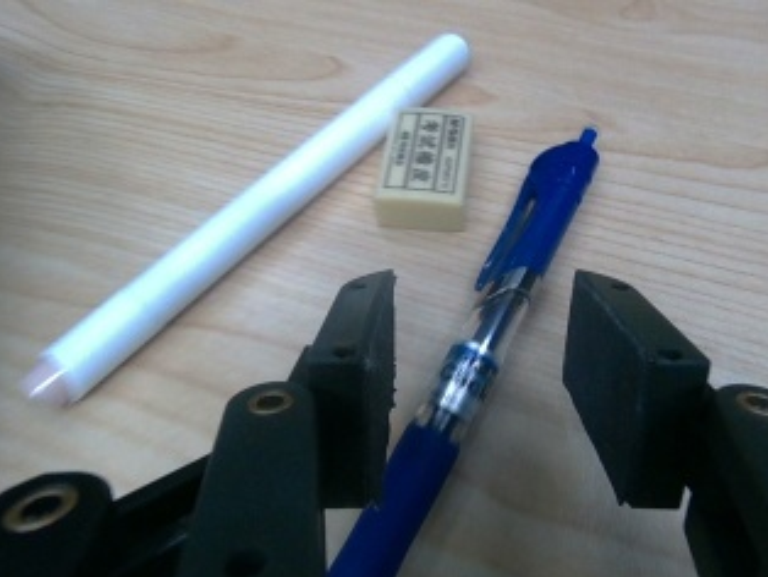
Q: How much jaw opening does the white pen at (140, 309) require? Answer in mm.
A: 12 millimetres.
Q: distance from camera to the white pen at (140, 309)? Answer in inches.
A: 4.8 inches.
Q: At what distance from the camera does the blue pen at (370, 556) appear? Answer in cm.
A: 9.6 centimetres.
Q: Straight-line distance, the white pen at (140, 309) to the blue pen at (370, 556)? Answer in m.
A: 0.075 metres.
